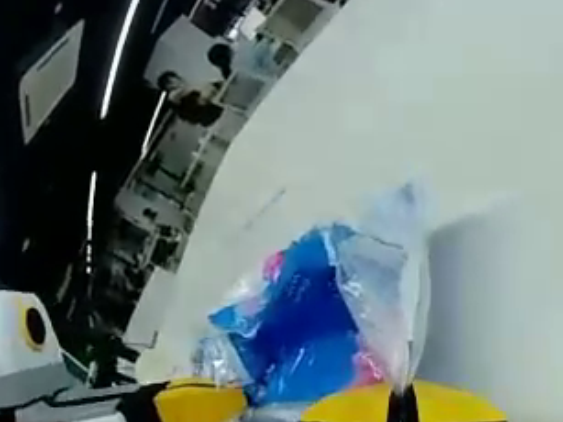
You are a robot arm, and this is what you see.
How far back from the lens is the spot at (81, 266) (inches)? Its depth is about 207.0 in.
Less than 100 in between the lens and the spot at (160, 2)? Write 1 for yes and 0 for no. 0
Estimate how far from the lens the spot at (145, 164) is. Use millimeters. Approximately 5568 mm.
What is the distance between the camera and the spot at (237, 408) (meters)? 0.184 m.
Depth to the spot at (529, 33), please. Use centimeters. The depth is 17.2 cm.
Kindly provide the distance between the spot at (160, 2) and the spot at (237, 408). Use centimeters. Roughly 601.5 cm.
